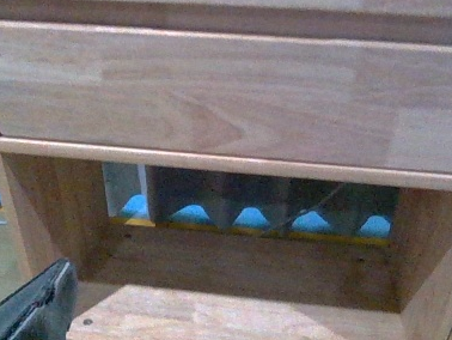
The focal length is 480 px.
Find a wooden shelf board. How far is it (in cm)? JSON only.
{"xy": [309, 309], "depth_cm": 76.1}
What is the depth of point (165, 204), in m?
1.016
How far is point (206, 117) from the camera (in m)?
0.479
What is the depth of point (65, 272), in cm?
9.5
